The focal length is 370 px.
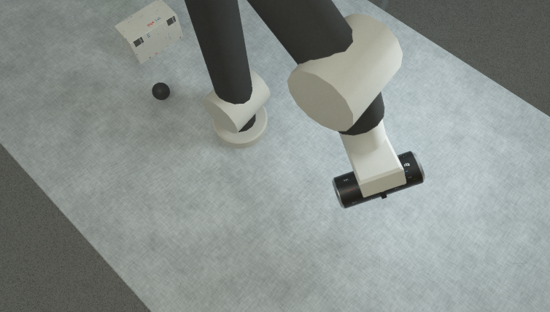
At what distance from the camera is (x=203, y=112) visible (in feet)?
2.769

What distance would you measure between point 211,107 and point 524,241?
0.668 m

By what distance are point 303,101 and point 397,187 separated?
0.742ft

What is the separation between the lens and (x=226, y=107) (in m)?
0.677

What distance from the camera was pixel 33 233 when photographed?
5.185ft

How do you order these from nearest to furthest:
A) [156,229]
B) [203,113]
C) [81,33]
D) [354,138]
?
[354,138] → [156,229] → [203,113] → [81,33]

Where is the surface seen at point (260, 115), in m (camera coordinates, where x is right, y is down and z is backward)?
(-0.031, -0.088, -0.804)

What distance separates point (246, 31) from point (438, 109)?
0.495 metres

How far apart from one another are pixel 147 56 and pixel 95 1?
0.801ft

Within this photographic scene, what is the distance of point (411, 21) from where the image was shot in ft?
6.636

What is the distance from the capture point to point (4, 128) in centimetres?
82.6

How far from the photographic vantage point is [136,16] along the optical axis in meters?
0.849

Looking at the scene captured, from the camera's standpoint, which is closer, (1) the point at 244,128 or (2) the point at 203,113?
(1) the point at 244,128

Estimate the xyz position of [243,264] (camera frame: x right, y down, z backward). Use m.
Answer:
(-0.060, 0.210, -0.721)

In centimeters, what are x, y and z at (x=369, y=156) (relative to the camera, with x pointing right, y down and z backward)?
(12.6, 0.0, -49.8)

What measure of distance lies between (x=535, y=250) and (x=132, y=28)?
962 mm

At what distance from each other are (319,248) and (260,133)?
0.866 ft

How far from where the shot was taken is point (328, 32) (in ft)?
1.259

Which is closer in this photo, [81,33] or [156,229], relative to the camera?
[156,229]

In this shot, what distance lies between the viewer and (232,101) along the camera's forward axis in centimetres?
67.6

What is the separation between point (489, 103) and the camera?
85.9cm

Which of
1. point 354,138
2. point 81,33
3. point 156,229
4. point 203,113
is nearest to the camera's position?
point 354,138
